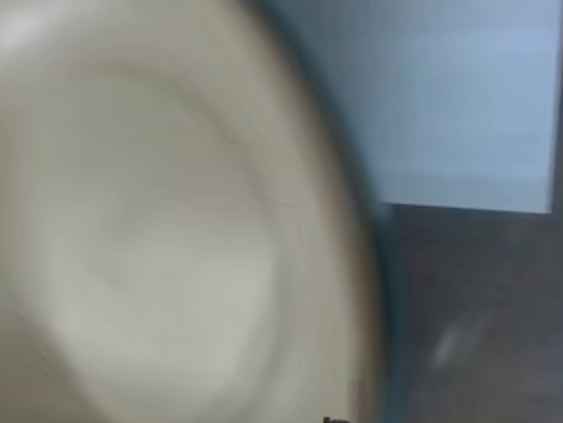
How far does the point at column 545, row 367 lie from the point of view of this shot?
1) 0.15 meters
2) 0.61 meters
3) 0.30 meters
1)
Find the depth of the point at column 174, row 94.
1) 0.17 meters
2) 0.29 meters
1)
Taking depth into account, what's the distance between the point at column 311, row 105 and the point at column 545, row 367?
1) 0.02 meters
2) 0.09 meters
3) 0.18 meters
4) 0.04 meters
2)
Not the pixel distance, the real one: how far is the point at column 399, row 133 from the point at column 320, row 126, in m? Roughly is fine.
0.02 meters.
Depth of the point at column 483, row 247 from the viewer?
1) 0.15 meters
2) 0.34 meters
1)
